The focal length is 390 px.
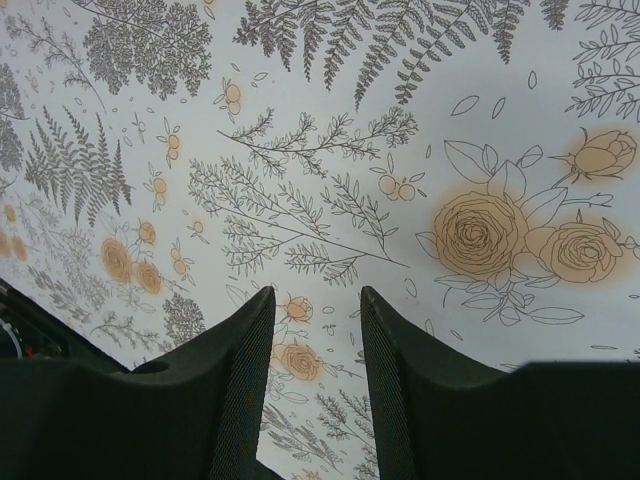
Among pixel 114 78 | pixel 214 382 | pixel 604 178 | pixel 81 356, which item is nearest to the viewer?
pixel 214 382

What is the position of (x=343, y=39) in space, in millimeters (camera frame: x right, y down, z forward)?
(11, -97, 184)

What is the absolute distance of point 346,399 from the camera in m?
0.25

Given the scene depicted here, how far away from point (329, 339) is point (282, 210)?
0.274 feet

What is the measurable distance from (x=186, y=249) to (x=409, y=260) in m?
0.16

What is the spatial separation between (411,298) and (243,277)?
0.374 ft

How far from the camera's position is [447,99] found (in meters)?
0.17

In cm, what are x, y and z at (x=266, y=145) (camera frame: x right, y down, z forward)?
(-3.1, -5.6, 22.3)

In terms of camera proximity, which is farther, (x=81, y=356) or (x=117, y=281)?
(x=81, y=356)

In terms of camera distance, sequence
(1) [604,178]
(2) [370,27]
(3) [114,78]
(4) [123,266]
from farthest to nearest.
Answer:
1. (4) [123,266]
2. (3) [114,78]
3. (2) [370,27]
4. (1) [604,178]

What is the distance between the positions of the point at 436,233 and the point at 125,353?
1.048ft

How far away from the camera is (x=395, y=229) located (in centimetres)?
19.9

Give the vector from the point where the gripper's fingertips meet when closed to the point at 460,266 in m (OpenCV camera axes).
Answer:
(0.068, -0.009, 0.038)

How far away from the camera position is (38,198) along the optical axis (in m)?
0.37

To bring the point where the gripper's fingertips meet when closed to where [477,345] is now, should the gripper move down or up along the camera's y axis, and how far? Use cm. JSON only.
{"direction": "down", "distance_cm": 3.1}

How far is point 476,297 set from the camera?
0.19 meters

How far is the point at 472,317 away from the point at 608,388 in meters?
0.17

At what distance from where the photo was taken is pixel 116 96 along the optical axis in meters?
0.27

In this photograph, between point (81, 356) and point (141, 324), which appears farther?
point (81, 356)

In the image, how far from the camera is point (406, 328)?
100 millimetres

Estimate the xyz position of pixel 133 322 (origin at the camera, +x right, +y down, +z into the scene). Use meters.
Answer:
(-0.166, 0.069, 0.346)

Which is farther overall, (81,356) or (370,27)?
(81,356)

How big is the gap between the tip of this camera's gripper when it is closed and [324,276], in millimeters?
79

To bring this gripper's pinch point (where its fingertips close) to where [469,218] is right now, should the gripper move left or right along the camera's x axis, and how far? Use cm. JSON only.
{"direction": "right", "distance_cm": 6.9}

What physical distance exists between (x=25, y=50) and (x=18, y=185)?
0.13m

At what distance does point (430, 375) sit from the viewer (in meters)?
0.07

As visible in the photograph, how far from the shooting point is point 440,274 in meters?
0.19
